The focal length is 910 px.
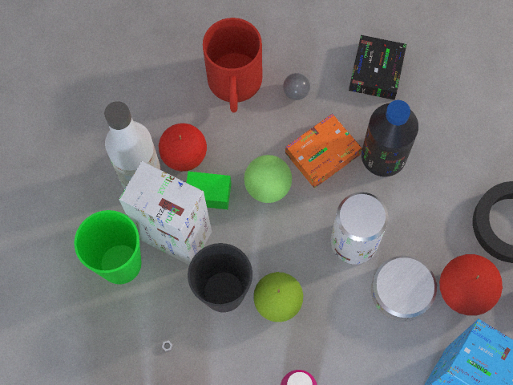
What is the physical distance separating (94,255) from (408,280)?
1.386ft

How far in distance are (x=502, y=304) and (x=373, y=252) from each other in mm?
191

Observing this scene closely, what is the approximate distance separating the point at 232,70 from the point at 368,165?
23.6 cm

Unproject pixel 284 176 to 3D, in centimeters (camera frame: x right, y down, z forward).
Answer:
(3.9, -2.1, 124.2)

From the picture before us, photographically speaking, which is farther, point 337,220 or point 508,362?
point 337,220

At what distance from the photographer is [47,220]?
1285 mm

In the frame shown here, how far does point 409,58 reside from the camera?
4.465 feet

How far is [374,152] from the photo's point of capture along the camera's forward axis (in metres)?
1.24

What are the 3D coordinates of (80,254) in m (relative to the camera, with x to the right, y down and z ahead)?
(-0.224, 0.079, 1.158)

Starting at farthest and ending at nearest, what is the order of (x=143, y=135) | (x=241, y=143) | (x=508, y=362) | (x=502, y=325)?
(x=241, y=143) > (x=502, y=325) > (x=143, y=135) > (x=508, y=362)

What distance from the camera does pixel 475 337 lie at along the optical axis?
1.02m

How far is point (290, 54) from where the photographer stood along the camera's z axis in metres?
1.37

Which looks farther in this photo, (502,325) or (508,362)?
(502,325)

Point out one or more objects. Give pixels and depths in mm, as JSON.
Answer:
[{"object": "bottle", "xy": [127, 143], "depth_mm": 1134}, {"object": "cup", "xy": [220, 276], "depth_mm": 1252}]

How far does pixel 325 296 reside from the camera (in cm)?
124.5

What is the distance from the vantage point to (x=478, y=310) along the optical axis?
3.880ft

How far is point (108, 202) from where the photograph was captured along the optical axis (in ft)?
4.24

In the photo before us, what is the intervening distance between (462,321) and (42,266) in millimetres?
580
